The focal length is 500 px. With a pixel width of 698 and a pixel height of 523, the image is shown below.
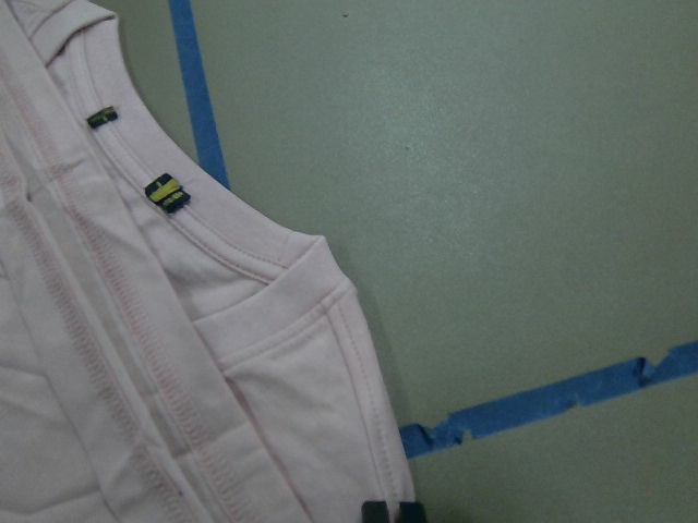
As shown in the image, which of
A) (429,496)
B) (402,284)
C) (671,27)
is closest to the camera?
(429,496)

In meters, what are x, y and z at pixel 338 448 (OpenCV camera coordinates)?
(-0.004, 0.061, 0.164)

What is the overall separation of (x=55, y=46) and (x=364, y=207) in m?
0.17

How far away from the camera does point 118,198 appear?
0.20 meters

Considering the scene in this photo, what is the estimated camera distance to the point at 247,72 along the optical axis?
227 mm

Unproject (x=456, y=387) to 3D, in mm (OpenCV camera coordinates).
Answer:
(36, 43, 172)

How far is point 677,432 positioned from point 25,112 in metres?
0.28

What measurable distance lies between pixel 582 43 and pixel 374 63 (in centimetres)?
9.5

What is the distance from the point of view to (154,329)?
0.18 metres

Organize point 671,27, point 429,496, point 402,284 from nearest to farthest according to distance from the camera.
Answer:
point 429,496 → point 402,284 → point 671,27

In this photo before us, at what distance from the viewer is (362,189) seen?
7.98 inches

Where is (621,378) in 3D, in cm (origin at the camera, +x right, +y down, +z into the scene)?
(9.2, 4.0, 17.1)

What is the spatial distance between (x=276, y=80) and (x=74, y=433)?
16.1 cm

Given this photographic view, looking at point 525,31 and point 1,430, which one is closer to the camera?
point 1,430

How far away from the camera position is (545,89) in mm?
218

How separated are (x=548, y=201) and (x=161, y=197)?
0.15 meters

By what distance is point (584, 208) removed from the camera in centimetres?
19.6

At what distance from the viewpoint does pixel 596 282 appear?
18.4cm

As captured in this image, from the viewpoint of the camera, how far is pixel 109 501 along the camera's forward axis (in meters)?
0.16

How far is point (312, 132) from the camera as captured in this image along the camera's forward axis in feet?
0.70

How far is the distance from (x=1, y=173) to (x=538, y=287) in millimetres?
221

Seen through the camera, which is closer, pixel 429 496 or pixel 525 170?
pixel 429 496

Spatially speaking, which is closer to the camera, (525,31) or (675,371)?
(675,371)
